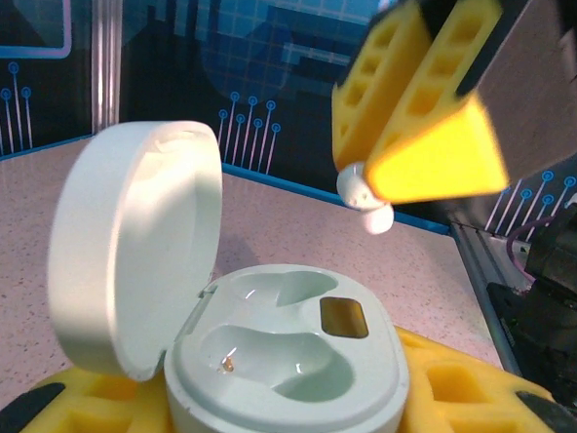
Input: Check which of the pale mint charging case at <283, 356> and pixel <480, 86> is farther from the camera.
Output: pixel <480, 86>
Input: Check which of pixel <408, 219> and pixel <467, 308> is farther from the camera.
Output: pixel <408, 219>
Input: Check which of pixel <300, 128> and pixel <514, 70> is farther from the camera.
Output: pixel <300, 128>
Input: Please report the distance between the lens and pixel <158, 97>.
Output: around 760 millimeters
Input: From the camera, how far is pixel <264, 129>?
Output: around 734 millimeters
